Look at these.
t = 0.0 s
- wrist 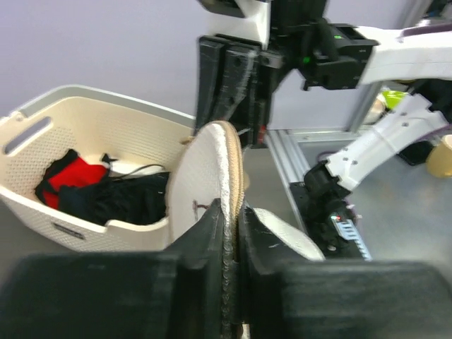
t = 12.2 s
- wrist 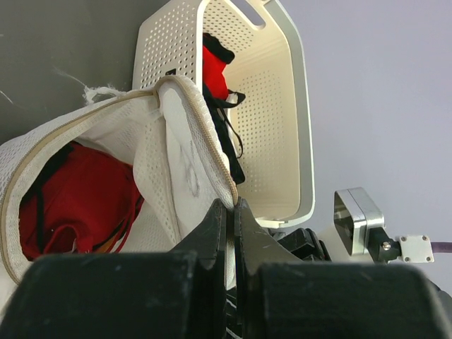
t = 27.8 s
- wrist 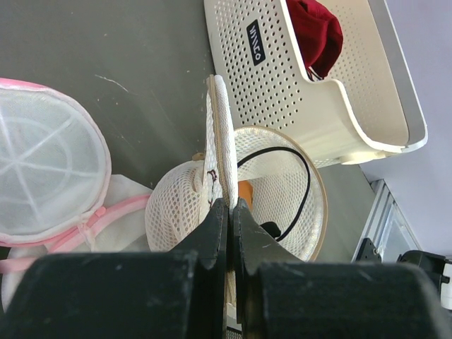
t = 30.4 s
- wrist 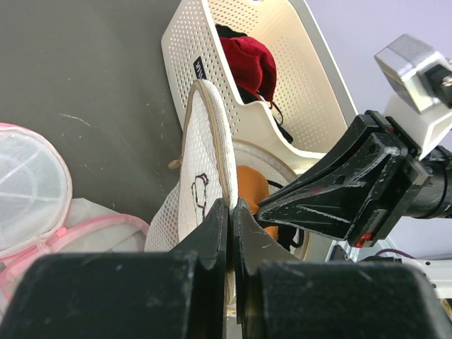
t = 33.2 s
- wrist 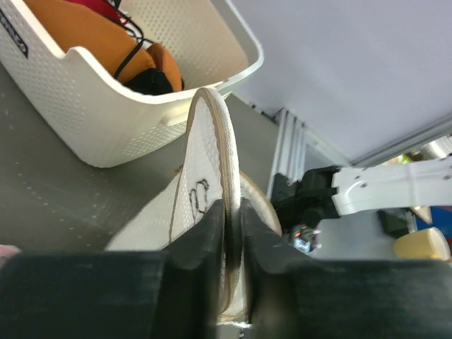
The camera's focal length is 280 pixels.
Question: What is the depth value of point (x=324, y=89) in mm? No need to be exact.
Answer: 667 mm.

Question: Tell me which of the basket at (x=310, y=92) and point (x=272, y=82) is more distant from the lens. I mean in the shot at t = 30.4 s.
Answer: The basket at (x=310, y=92).

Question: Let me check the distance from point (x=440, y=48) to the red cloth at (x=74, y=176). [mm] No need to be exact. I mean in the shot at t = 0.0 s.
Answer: 656 mm.

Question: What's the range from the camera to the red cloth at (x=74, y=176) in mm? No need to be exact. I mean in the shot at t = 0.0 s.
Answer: 574 mm.

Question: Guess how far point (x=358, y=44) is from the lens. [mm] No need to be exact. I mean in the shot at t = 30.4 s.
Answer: 605 mm.

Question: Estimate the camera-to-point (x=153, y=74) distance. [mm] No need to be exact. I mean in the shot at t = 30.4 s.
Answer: 500 mm.

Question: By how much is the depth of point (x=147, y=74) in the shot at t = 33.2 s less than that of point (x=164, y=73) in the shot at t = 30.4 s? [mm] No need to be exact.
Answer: 180 mm.

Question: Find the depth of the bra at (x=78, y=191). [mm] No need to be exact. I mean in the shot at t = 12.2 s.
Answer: 279 mm.

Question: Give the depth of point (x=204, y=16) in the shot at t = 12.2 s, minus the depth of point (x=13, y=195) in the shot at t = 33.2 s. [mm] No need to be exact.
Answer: 144 mm.

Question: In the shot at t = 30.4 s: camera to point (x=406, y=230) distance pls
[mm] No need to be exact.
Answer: 771 mm.

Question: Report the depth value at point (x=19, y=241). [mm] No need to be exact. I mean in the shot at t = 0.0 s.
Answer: 535 mm.

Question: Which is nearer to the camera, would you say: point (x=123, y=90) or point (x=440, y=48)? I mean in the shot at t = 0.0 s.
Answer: Point (x=440, y=48).

